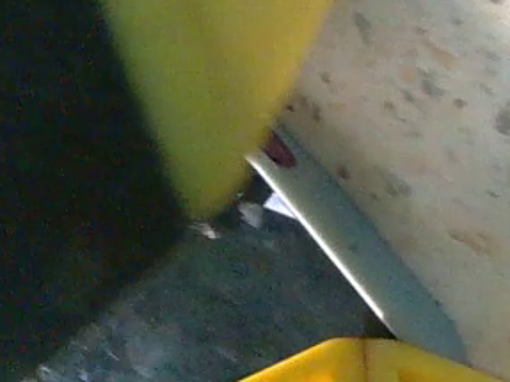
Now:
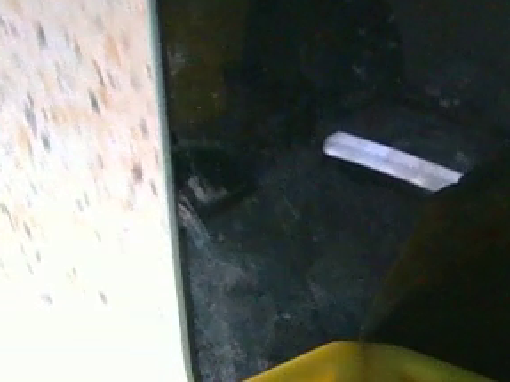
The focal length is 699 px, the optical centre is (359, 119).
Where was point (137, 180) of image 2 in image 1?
hidden
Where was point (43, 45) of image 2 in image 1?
out of view
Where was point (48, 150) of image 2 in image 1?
out of view
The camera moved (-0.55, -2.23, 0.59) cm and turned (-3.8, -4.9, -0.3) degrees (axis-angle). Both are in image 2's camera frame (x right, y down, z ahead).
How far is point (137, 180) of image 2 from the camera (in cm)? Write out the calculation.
In image 1: hidden, so can't triangulate
Depth by eye ≈ 12.4 cm
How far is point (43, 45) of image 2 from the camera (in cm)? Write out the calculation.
In image 1: out of view, so can't triangulate
Depth by eye ≈ 13.0 cm
